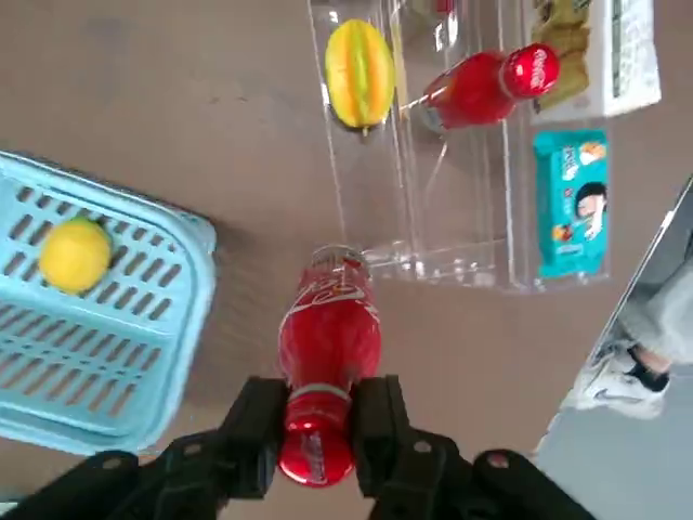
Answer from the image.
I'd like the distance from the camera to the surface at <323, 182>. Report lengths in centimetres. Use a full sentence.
The surface at <323, 182> appears at a camera distance of 49.9cm.
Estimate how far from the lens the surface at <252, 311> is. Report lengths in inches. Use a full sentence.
The depth of the surface at <252, 311> is 21.0in.
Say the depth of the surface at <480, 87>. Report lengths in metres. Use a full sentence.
Looking through the camera, the surface at <480, 87> is about 0.283m away.
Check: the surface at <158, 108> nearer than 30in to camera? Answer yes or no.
Yes.
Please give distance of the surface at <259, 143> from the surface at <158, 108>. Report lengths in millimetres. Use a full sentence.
The vector from the surface at <259, 143> to the surface at <158, 108> has a length of 116mm.
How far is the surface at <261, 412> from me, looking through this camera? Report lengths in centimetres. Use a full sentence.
The surface at <261, 412> is at a depth of 11.8cm.
